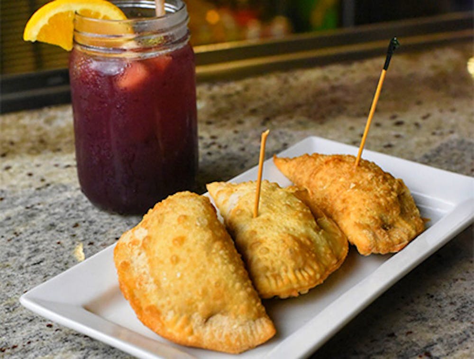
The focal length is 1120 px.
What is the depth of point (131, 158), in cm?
74.3
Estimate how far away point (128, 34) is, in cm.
71.5
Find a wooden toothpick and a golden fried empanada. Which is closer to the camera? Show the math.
Wooden toothpick: at (377, 94), depth ≈ 71.8 cm
Golden fried empanada: at (190, 278), depth ≈ 60.9 cm
Comparison: 60.9 < 71.8
Closer to the camera: golden fried empanada
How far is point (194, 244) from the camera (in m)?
0.62
